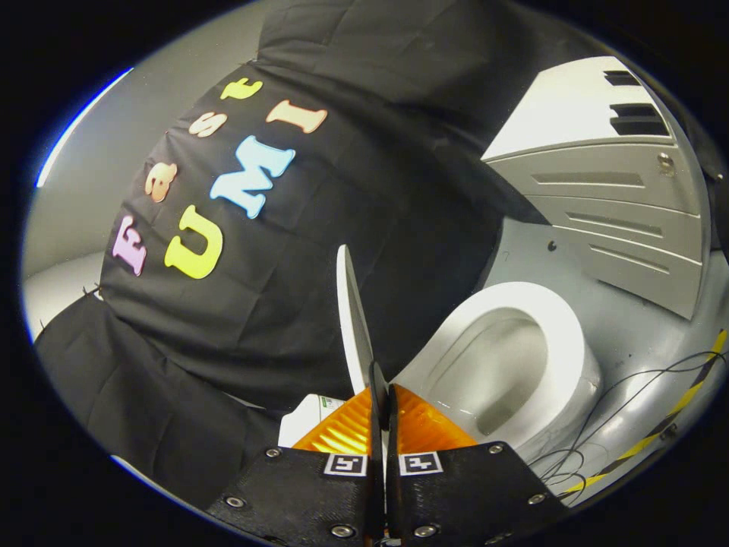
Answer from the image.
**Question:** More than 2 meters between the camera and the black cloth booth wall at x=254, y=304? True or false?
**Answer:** False.

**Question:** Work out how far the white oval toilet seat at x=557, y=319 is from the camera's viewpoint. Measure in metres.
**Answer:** 0.254 meters.

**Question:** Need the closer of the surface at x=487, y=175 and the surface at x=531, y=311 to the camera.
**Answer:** The surface at x=531, y=311.

